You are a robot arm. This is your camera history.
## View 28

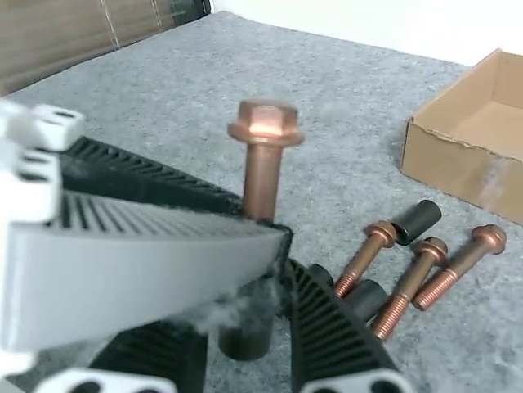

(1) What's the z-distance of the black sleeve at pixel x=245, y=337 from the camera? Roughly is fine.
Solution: around 0.12 m
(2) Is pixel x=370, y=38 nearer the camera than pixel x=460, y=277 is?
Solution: no
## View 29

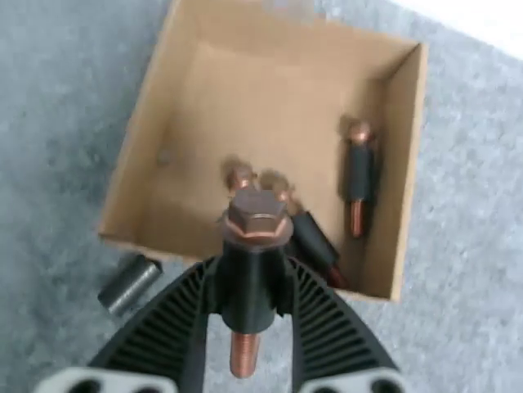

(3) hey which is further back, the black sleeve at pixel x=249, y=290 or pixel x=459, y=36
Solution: pixel x=459, y=36
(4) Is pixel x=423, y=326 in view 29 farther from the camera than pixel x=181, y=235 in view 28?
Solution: yes
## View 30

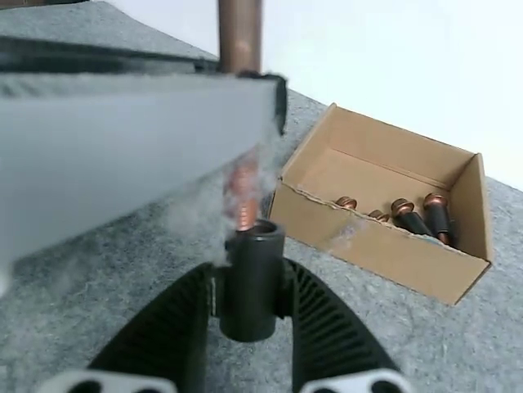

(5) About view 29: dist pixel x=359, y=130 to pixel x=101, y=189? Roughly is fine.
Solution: around 0.17 m
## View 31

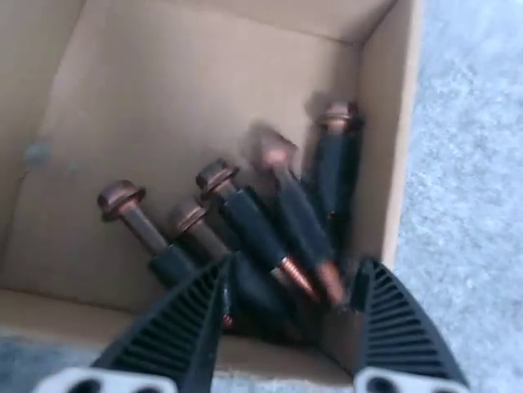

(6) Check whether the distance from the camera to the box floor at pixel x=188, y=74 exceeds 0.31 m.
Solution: no
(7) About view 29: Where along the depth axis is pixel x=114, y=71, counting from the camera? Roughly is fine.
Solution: around 0.25 m
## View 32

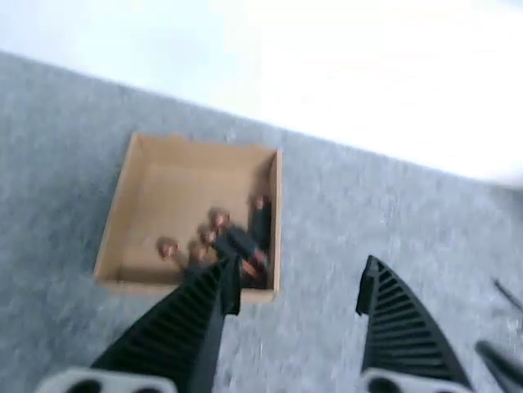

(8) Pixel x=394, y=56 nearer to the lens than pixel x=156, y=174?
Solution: yes
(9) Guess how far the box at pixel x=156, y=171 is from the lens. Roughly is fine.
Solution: around 0.41 m
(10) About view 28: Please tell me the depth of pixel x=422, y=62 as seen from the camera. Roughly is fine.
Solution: around 0.45 m
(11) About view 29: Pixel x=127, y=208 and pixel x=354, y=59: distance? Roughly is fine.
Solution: around 0.17 m
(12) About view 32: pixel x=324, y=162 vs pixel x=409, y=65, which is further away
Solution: pixel x=324, y=162
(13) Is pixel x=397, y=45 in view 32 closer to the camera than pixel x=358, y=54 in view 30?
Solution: yes
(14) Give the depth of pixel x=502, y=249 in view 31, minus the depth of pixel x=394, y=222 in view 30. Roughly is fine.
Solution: -0.14 m
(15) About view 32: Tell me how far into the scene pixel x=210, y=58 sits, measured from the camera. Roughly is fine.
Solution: around 0.40 m
